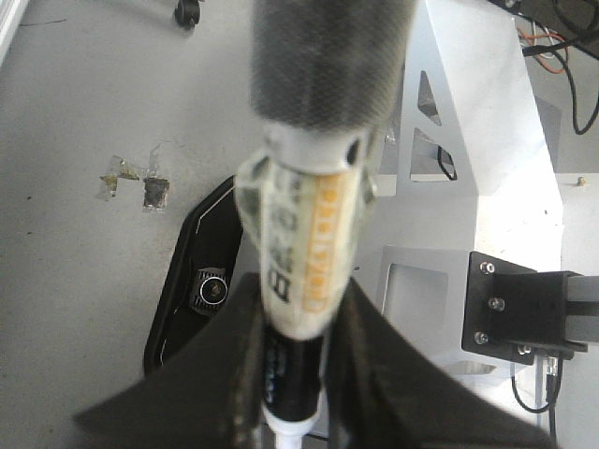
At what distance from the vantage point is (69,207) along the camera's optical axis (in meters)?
0.940

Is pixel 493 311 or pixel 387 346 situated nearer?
pixel 387 346

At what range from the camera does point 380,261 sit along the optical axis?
56.8cm

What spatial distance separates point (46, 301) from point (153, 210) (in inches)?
10.54

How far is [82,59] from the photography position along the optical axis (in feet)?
3.274

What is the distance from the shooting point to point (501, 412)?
6.5 centimetres

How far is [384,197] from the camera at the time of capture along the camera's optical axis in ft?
1.977

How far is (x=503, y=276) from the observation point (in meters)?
0.338

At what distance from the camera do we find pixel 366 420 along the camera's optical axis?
7.4 centimetres

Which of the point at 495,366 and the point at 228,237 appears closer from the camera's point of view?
the point at 495,366

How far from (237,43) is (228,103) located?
16.5cm

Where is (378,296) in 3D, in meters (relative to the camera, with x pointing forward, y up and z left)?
(0.549, -0.110, -0.094)

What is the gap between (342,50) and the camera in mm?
65

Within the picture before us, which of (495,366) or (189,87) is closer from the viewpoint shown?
(495,366)

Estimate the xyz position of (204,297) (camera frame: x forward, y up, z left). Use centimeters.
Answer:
(85.6, -17.6, 17.8)

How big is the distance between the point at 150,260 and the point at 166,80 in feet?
1.361

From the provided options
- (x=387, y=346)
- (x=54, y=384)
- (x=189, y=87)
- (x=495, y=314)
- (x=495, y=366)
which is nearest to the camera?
(x=387, y=346)

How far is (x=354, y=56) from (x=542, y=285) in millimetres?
295

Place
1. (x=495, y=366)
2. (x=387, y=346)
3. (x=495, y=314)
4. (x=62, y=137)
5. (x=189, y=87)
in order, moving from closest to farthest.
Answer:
(x=387, y=346)
(x=495, y=314)
(x=495, y=366)
(x=62, y=137)
(x=189, y=87)

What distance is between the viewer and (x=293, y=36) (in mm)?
68

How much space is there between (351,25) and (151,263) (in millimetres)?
988

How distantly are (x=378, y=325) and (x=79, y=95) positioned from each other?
41.05 inches

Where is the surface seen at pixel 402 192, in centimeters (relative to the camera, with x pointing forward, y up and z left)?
(57.6, 1.4, -12.9)
